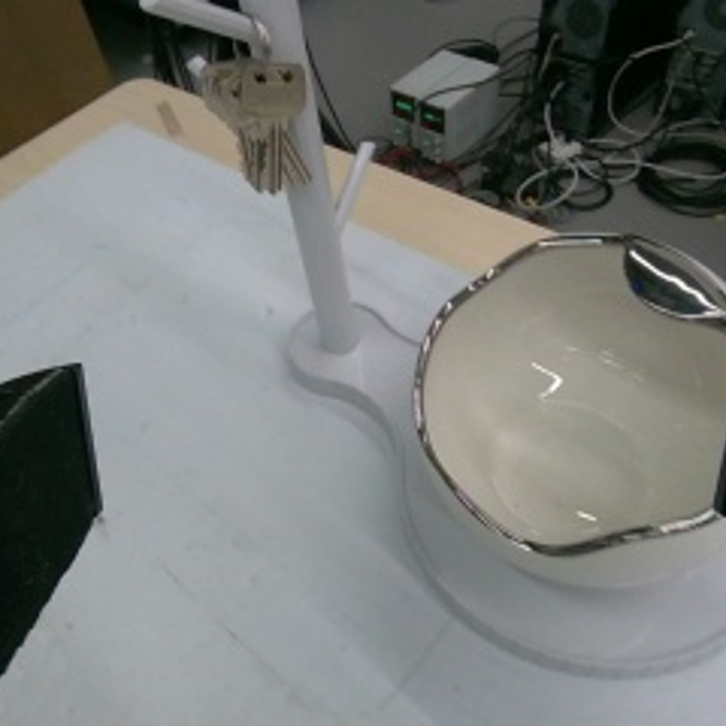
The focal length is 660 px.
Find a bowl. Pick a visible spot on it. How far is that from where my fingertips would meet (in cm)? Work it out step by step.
Where the fingertips would meet: pixel (387, 400), depth ≈ 11.2 cm
Bowl: pixel (588, 346), depth ≈ 29.5 cm
Forward = object depth - fingertip depth = 29.5 - 11.2 = 18.3 cm
Right of the fingertips ≈ 10.5 cm
Down from the fingertips ≈ -1.4 cm
Distance = √(forward² + right² + down²) = √(18.3² + 10.5² + (-1.4)²) = 21.1 cm
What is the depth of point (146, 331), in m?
0.41
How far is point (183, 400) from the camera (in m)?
0.38
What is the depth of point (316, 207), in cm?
29.0
